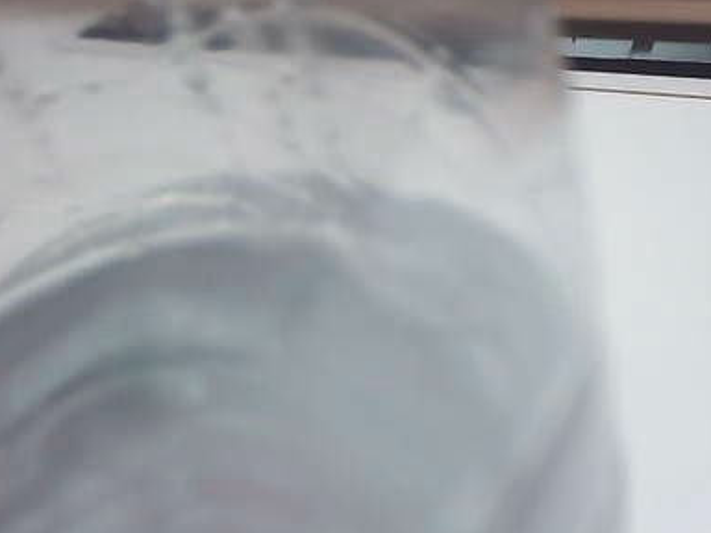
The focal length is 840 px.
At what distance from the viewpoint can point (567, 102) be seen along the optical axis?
14.08 inches

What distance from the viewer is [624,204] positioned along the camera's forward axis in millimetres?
295

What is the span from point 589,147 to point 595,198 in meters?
0.035

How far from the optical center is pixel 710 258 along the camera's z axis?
26.6 centimetres

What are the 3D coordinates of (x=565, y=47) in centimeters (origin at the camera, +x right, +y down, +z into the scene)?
(10.1, -10.5, 39.7)

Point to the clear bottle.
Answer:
[237, 341]

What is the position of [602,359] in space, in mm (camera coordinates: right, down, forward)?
(72, 27, 245)

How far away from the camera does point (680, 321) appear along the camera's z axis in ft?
0.812

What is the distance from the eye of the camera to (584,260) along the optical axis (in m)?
0.279

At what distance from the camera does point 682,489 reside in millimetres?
205

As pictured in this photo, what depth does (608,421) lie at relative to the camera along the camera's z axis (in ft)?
0.747

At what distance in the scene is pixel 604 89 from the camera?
36.0 centimetres

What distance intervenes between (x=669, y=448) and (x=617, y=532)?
0.086 feet

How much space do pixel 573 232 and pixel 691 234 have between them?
3.8 cm
